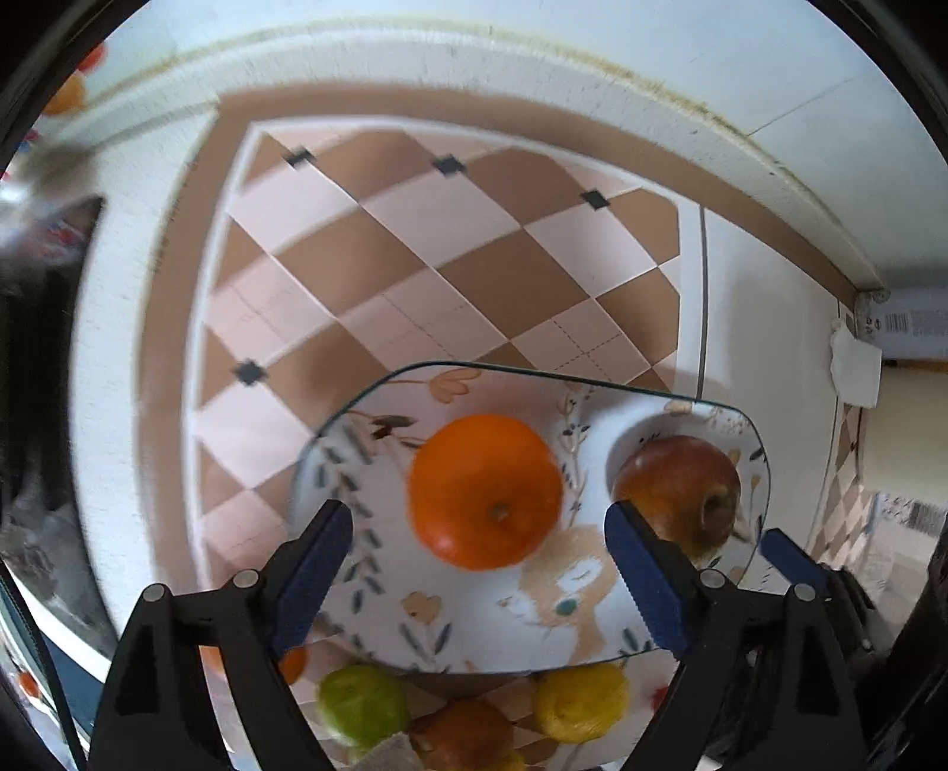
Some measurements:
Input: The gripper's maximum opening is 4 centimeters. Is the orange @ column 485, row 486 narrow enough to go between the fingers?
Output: Nope
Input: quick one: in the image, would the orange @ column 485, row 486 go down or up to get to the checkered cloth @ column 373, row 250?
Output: up
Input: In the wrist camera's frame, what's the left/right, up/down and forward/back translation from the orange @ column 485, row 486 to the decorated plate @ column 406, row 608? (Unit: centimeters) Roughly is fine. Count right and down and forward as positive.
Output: -4, 8, 4
